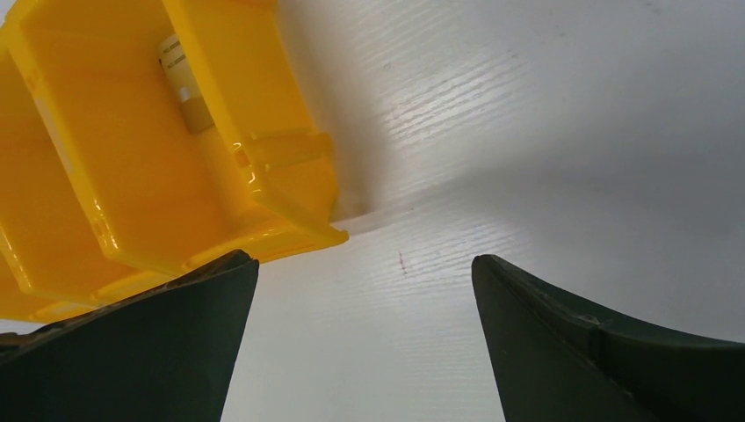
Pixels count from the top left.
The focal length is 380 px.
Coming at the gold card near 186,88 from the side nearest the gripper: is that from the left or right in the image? right
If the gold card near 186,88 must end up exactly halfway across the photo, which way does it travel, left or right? right
